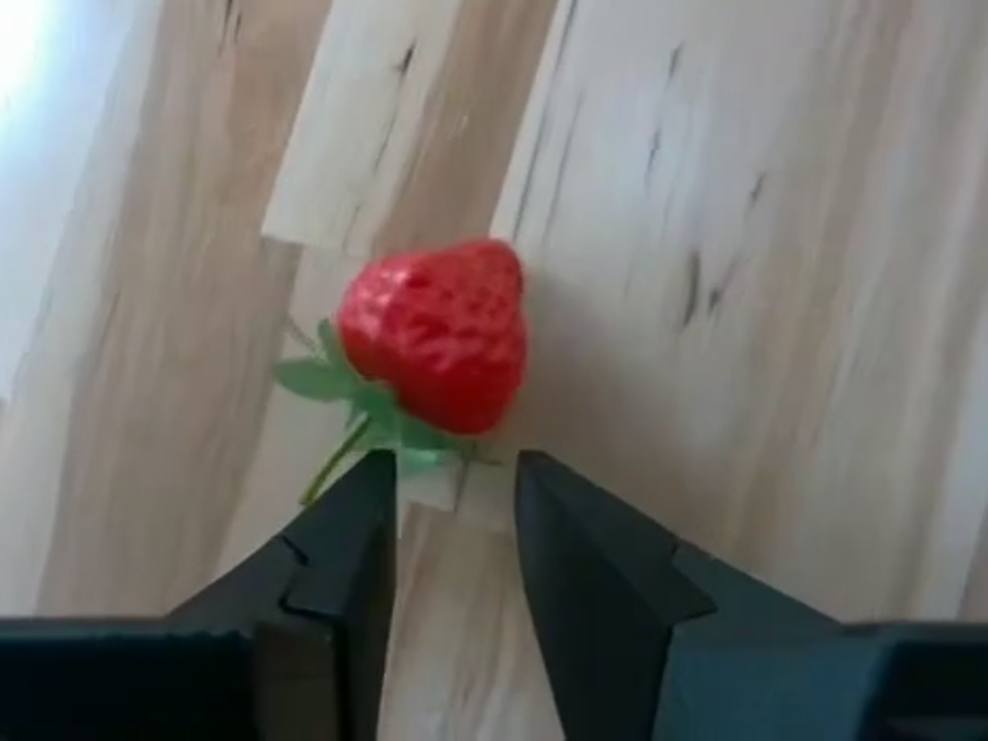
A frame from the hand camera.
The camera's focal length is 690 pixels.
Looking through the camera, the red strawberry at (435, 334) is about 0.10 m away.
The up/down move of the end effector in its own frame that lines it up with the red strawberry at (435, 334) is 0.03 m up.
